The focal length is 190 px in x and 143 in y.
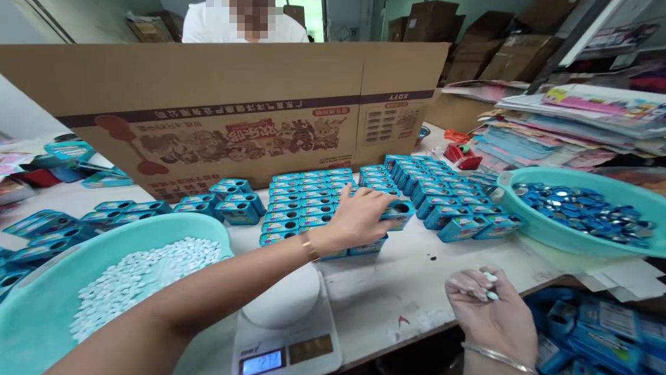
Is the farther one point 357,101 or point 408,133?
point 408,133

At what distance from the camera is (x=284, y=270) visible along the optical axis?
0.231 metres

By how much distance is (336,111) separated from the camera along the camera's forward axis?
52.1cm

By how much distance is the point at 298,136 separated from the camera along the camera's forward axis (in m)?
0.555

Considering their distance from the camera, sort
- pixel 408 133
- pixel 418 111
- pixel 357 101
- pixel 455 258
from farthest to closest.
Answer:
pixel 408 133 → pixel 418 111 → pixel 357 101 → pixel 455 258

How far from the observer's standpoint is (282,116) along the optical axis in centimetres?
49.4

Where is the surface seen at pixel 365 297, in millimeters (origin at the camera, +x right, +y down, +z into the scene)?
(63, 287, 379)

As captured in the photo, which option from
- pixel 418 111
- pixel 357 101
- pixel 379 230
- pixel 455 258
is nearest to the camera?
pixel 379 230

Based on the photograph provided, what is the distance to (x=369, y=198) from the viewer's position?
28.4cm

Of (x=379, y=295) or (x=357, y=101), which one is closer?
(x=379, y=295)

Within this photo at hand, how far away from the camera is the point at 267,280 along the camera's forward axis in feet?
0.724

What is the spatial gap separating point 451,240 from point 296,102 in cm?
60.9

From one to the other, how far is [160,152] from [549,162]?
1.149 metres

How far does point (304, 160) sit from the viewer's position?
632mm

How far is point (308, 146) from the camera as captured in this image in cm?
59.3

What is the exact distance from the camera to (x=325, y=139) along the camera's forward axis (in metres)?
0.589

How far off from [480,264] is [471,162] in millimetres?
454

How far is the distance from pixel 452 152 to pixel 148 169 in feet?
3.365

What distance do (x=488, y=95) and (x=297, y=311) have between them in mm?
1276

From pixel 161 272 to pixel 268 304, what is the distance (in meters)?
0.289

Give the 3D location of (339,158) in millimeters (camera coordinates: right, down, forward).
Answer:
(22, -142, 669)

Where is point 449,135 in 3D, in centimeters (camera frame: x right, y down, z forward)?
(64.7, -38.3, 102.0)

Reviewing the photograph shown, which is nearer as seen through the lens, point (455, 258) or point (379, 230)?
point (379, 230)
